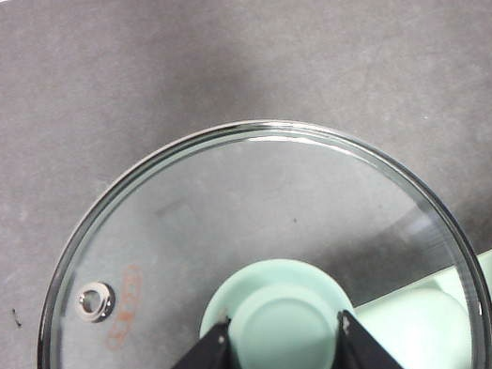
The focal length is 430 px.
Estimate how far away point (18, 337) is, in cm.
33.2
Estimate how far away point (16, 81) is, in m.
0.38
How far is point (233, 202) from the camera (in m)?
0.36
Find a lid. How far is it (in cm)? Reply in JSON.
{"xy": [235, 196], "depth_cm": 36.5}
